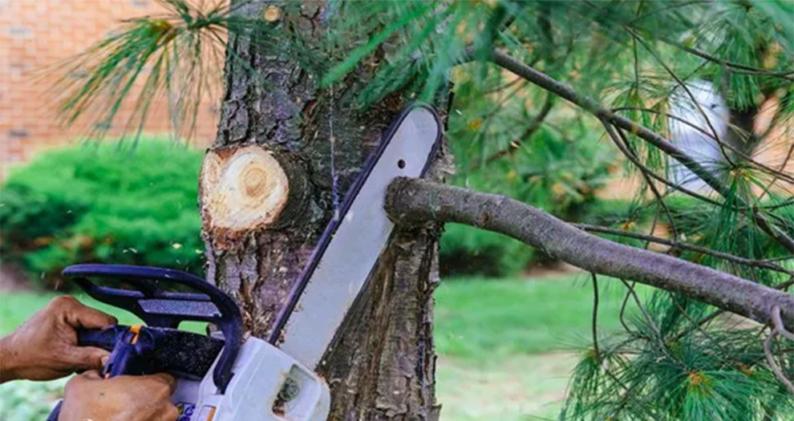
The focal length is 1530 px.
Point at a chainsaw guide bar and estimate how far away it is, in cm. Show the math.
Pixel: (354, 240)
Edges: (292, 355), (427, 107)
Apparent size = √((427 − 292)² + (355 − 107)²) = 282 px
Physical size ≈ 34.0 cm
Distance = focal length × physical size ÷ apparent size = 1530 × 34.0 ÷ 282 = 184.5 cm
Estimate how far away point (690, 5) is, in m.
1.42
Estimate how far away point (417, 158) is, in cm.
190.5
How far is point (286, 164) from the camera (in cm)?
186.3
